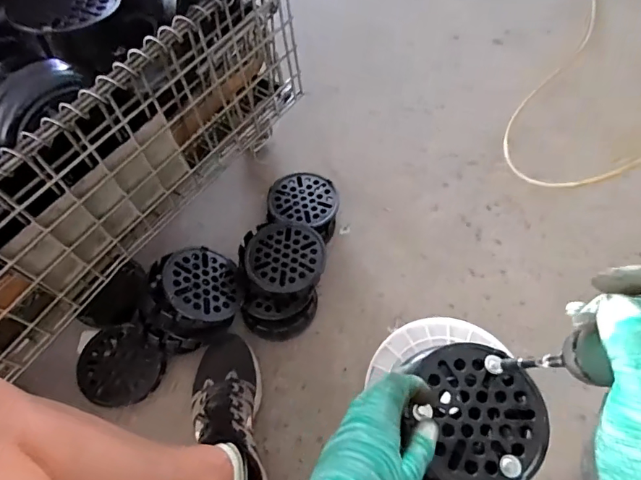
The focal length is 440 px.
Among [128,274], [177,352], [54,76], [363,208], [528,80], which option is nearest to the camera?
[54,76]

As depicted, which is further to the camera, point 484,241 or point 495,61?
point 495,61

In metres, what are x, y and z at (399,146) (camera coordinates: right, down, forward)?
(0.164, -0.194, 0.911)

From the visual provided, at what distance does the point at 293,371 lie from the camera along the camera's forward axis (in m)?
0.749

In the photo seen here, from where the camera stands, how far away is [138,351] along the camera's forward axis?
28.48 inches

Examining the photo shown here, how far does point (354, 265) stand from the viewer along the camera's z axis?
832mm

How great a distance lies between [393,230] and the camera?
855mm

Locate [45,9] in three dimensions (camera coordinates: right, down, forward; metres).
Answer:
(-0.335, -0.282, 0.537)

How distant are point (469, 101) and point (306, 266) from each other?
617 millimetres

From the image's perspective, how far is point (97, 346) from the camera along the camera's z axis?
0.729m

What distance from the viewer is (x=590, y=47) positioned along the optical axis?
1051mm

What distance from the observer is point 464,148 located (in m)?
0.942

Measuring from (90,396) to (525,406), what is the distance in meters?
0.626

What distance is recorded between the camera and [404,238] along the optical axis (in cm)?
85.0

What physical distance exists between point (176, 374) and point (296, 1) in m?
0.847

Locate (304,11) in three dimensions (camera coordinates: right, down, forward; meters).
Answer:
(-0.036, -0.535, 1.032)

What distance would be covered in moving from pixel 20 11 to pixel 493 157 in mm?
832

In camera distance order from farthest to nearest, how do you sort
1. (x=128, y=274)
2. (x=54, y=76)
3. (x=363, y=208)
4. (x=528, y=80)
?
(x=528, y=80) > (x=363, y=208) > (x=128, y=274) > (x=54, y=76)

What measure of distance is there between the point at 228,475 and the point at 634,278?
51.2cm

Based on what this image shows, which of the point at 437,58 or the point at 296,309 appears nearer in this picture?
the point at 296,309

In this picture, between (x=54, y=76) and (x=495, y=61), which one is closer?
(x=54, y=76)

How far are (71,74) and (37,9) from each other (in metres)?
0.107

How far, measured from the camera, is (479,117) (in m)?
1.025
